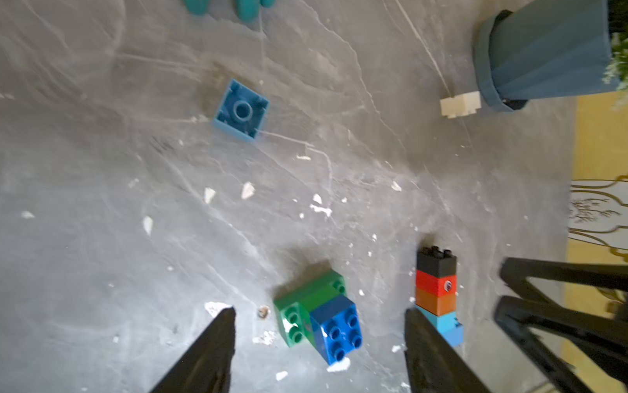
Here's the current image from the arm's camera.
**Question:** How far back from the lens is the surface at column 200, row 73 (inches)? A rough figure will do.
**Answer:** ~8 inches

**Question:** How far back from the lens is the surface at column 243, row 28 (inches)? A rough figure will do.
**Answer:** ~8 inches

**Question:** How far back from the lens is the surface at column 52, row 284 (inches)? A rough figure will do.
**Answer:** ~6 inches

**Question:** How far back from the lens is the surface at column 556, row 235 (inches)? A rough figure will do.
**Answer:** ~20 inches

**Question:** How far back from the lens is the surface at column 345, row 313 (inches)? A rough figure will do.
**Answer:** ~8 inches

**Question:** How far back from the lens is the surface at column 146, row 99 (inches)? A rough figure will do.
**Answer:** ~7 inches

